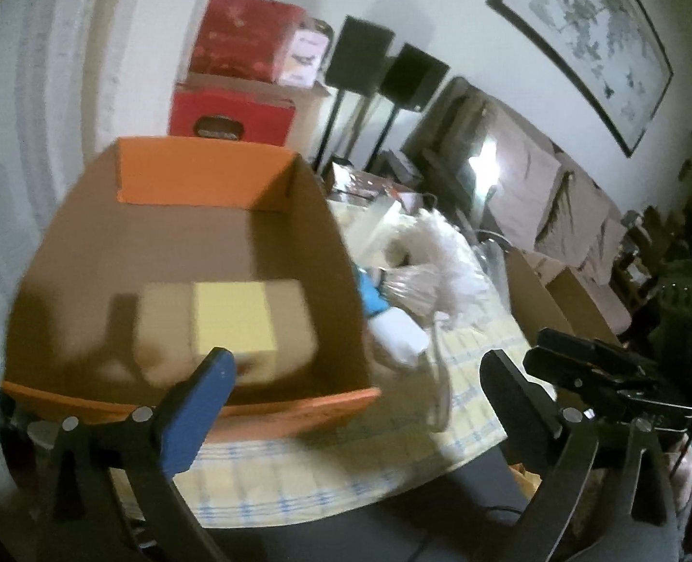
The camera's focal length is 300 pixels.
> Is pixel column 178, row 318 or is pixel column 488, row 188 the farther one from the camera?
pixel column 488, row 188
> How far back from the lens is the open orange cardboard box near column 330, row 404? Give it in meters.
~0.153 metres
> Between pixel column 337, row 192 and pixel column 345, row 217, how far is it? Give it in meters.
~0.303 metres
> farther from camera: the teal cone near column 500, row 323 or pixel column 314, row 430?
not visible
